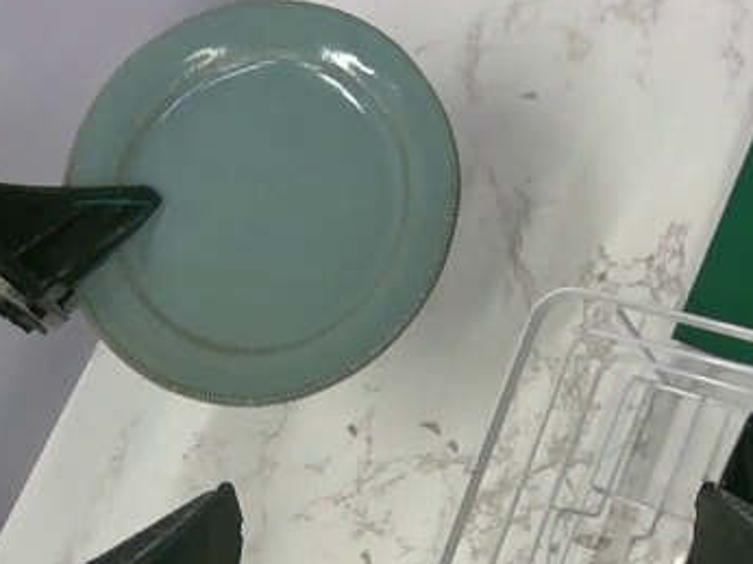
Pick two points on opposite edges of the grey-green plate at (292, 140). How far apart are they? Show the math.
Physical size: about 21.4 cm
Opposite edges: (247, 3), (284, 399)
Apparent size = sqrt((284 - 247)^2 + (399 - 3)^2) = 398 px
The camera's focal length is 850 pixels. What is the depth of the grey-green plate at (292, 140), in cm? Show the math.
Depth = focal length * physical size / apparent size = 850 * 21.4 / 398 = 45.7 cm
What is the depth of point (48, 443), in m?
0.724
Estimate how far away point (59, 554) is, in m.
0.679
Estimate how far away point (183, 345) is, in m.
0.456
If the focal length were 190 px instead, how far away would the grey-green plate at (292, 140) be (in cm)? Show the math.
Depth = focal length * physical size / apparent size = 190 * 21.4 / 398 = 10.2 cm
